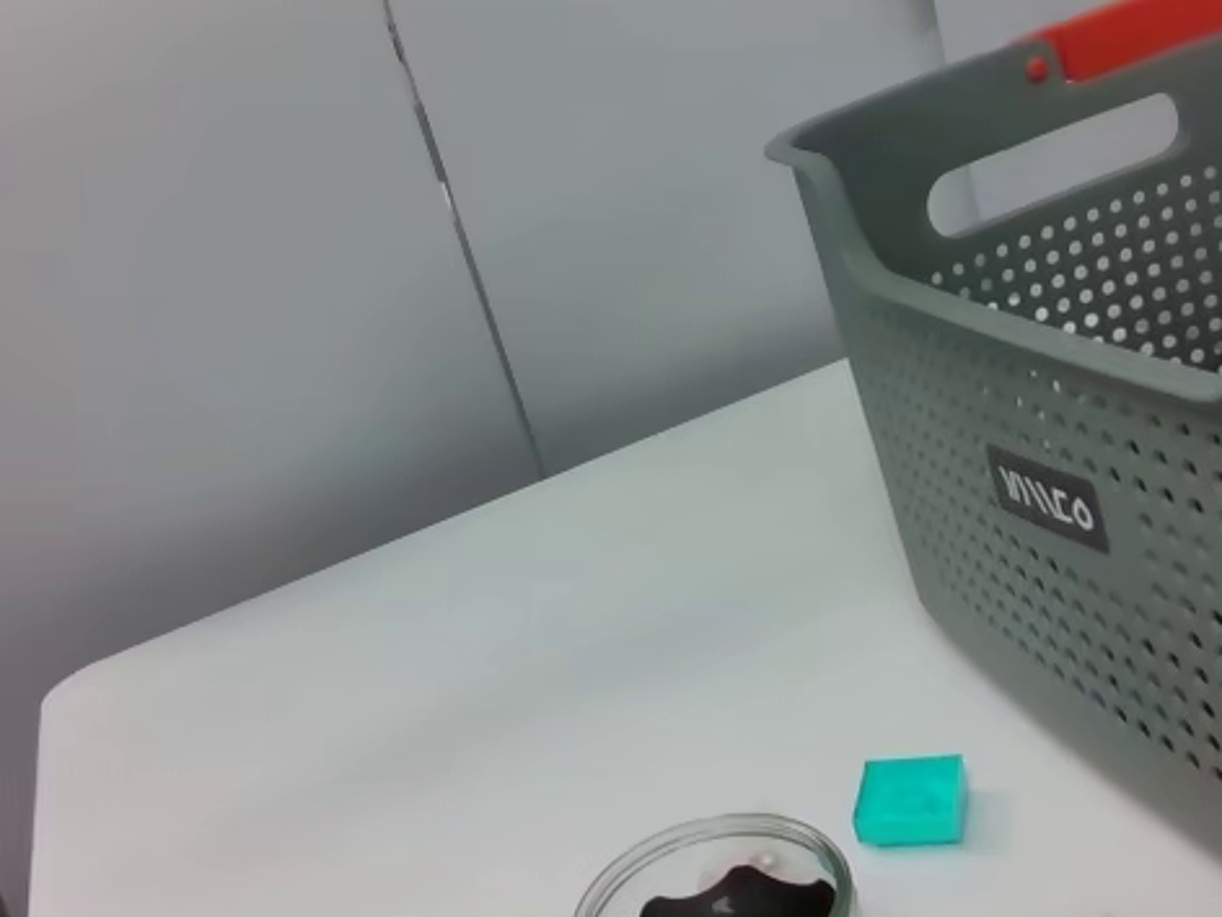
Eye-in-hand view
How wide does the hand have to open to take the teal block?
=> 35 millimetres
